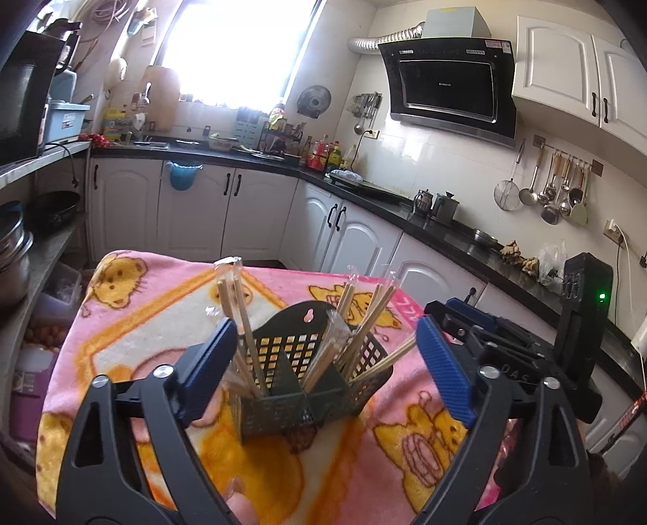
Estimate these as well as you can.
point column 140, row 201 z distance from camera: 100.7 cm
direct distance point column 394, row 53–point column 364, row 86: 68.5 cm
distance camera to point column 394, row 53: 112.0 cm
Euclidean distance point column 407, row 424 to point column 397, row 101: 174.2 cm
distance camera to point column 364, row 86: 176.9 cm
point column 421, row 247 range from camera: 87.0 cm
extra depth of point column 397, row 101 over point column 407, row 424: 109.0 cm
